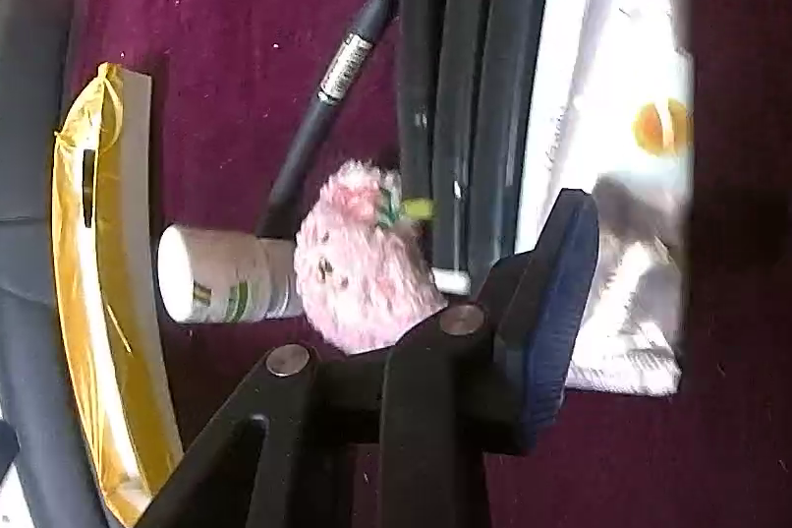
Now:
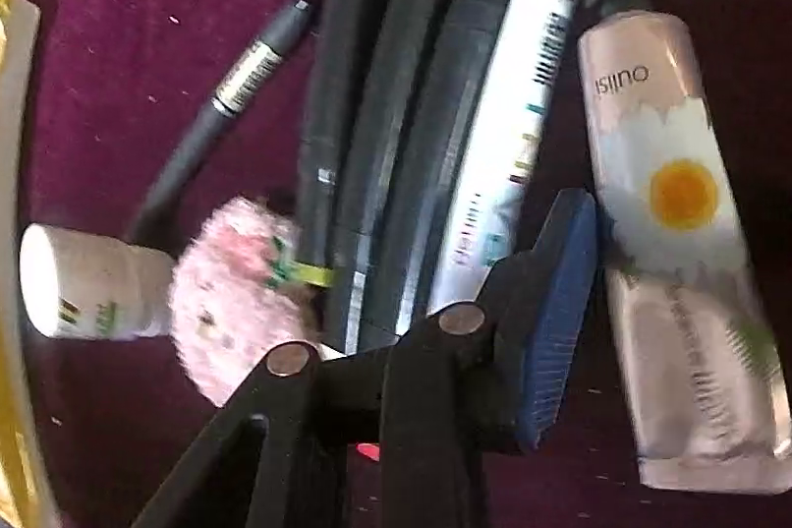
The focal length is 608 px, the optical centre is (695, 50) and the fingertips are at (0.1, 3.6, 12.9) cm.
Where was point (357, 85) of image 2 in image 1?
[435, 38]
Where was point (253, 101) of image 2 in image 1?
[352, 86]
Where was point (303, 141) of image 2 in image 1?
[397, 98]
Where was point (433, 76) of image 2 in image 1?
[496, 15]
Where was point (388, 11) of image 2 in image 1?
out of view
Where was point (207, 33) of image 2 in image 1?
[307, 45]
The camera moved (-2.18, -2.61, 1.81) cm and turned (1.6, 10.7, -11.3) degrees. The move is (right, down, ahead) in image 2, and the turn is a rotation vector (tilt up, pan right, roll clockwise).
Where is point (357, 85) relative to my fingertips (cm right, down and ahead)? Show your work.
Same point in image 1: (435, 38)
Lens distortion: too large to triangulate
Depth: about 14.0 cm
Right of the camera: about -8.8 cm
Down from the camera: about 0.9 cm
From the fingertips = (right, down, depth) - fingertips = (-8.8, 0.9, 14.0) - (0.1, 3.6, 12.9) = (-8.9, -2.7, 1.1) cm
If I closed now, would that point be between the fingertips? no
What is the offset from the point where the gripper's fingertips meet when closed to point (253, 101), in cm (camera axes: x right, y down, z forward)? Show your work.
Same point in image 1: (352, 86)
Lens distortion: too large to triangulate
Depth: about 15.5 cm
Right of the camera: about -14.0 cm
Down from the camera: about 1.6 cm
From the fingertips = (right, down, depth) - fingertips = (-14.0, 1.6, 15.5) - (0.1, 3.6, 12.9) = (-14.1, -2.0, 2.6) cm
If I closed now, would that point be between the fingertips? no
